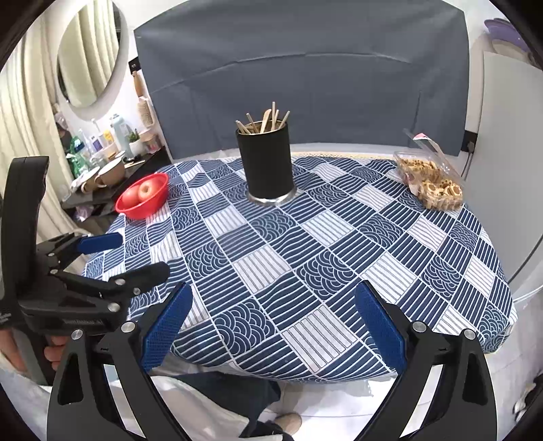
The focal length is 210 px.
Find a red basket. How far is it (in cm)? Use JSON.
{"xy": [151, 206], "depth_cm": 47.6}
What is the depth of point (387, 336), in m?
0.071
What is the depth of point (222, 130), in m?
0.680
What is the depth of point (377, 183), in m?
0.468
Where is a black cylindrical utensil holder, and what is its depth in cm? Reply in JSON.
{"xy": [266, 152], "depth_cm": 38.2}
